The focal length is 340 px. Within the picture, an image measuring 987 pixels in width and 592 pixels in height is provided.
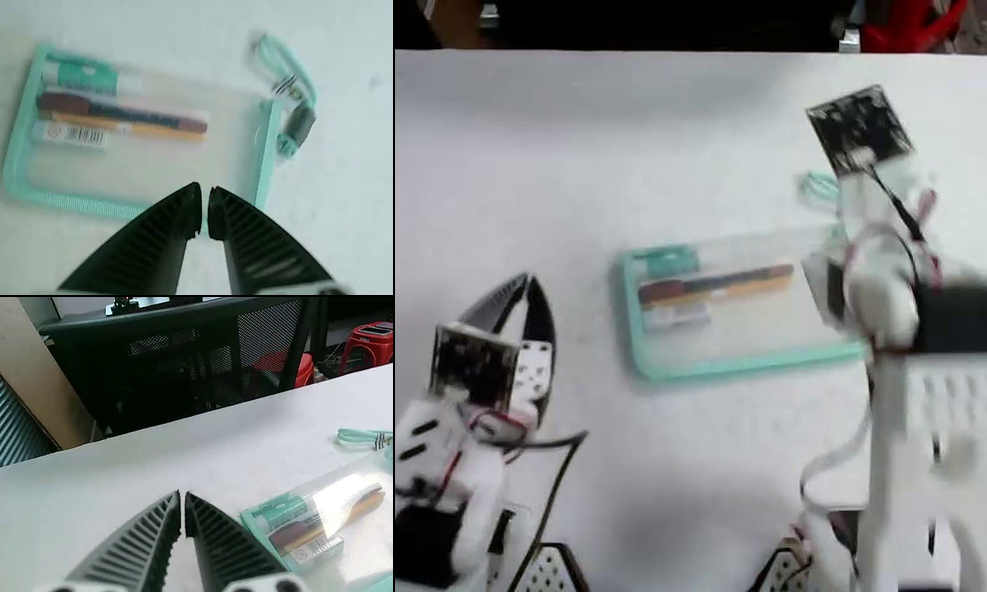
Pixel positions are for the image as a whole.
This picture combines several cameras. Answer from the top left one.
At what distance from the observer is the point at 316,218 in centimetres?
31.2

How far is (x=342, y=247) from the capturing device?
310 mm

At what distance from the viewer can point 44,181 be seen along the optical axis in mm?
289

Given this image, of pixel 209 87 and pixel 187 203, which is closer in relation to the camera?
pixel 187 203

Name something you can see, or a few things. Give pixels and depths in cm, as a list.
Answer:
- teal-capped stick (88, 78): 29.9 cm
- dark pen (123, 107): 30.3 cm
- orange pencil (134, 125): 30.3 cm

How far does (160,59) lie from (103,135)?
0.085 meters

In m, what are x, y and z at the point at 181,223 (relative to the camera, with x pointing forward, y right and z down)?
(0.115, -0.005, 0.025)

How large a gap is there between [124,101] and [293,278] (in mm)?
247

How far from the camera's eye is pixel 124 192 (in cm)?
29.5

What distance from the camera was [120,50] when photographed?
0.307 metres

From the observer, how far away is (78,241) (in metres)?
0.286

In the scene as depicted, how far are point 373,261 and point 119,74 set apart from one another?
0.945ft

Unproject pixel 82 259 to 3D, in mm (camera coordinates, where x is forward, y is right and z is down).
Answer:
(284, -91, 90)

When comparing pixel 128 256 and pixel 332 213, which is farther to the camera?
pixel 332 213

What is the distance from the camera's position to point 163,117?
30.6cm

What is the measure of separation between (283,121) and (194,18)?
0.125 meters

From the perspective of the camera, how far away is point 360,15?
0.339 metres
